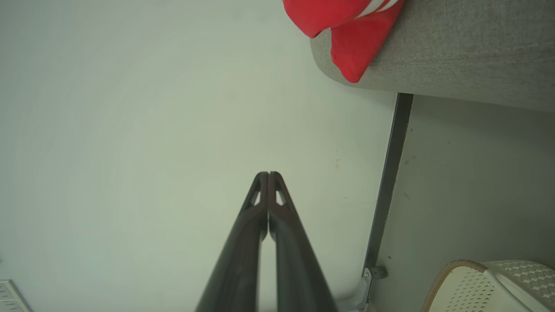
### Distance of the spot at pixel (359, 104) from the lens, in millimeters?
570 mm

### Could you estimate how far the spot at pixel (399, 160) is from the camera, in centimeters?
65.7 cm

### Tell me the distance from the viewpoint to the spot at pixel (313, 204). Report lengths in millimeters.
689 mm

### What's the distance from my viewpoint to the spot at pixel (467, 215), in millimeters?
466 mm

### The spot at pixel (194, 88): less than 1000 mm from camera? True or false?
true

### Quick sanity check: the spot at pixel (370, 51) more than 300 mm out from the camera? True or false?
false

